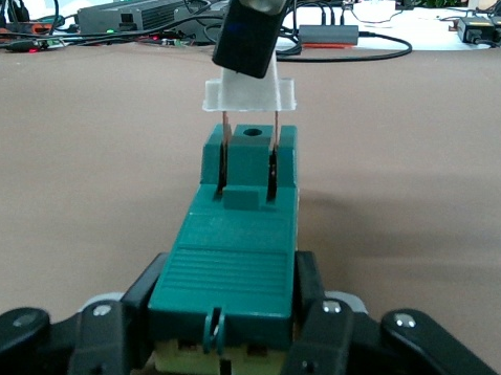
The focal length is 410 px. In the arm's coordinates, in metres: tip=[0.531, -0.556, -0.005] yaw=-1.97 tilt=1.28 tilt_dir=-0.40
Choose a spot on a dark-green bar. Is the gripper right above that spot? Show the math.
Dark-green bar: at (233, 245)
Spot straight below the gripper: (241, 289)
Offset right in the image ≈ -0.001 m
Offset up in the image ≈ -0.010 m (as if seen from straight overhead; perspective puts the point's pixel above the landing spot)
Image right, in the arm's axes = (cos(yaw), sin(yaw)) = (cos(-1.97), sin(-1.97)) = (-0.389, -0.921)
Image up, in the arm's axes = (-sin(yaw), cos(yaw)) = (0.921, -0.389)
Move = offset right × image right + offset up × image up = -0.001 × (-0.389, -0.921) + (-0.010) × (0.921, -0.389) = (-0.009, 0.005) m
Target = tip + move = (0.531, -0.556) + (-0.009, 0.005) = (0.522, -0.551) m
Length of the move = √((-0.009)² + 0.005²) = 0.010 m
Lined up (within 0.02 m)? 0.010 < 0.02, so yes
